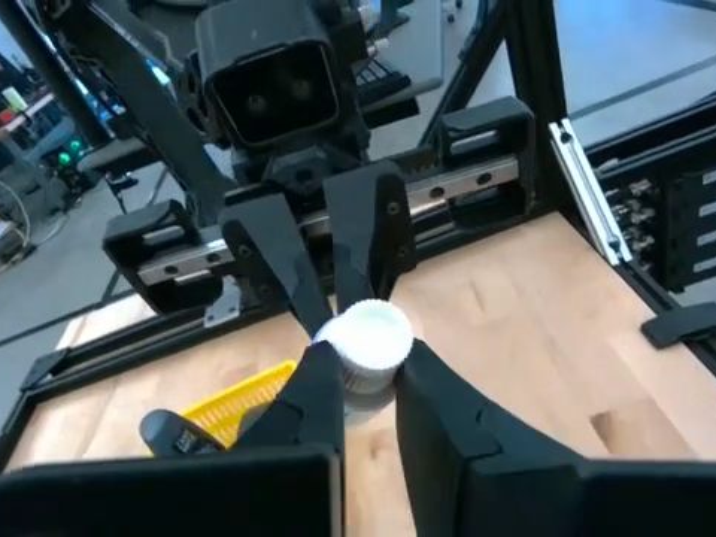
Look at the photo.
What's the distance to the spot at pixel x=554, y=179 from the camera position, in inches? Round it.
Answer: 21 in.
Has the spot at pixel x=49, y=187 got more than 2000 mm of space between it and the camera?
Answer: Yes.
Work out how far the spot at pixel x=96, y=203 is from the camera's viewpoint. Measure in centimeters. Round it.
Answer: 415 cm.
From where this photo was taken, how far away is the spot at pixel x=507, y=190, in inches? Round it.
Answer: 9 in.
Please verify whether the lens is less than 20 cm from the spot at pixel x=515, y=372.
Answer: No.
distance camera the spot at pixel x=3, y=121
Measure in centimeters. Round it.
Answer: 409 cm.
